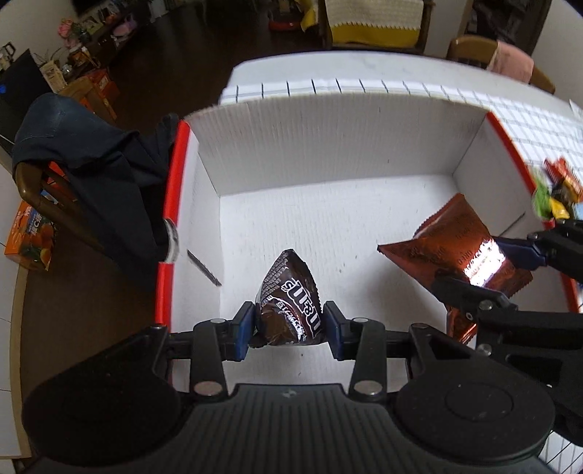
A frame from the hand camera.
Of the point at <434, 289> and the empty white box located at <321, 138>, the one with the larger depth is the empty white box located at <321, 138>.
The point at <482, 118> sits 7.6 inches from the camera.
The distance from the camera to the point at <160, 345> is 3.1 inches.
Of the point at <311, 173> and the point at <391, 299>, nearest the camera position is the point at <391, 299>.
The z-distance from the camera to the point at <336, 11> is 50.1 inches.
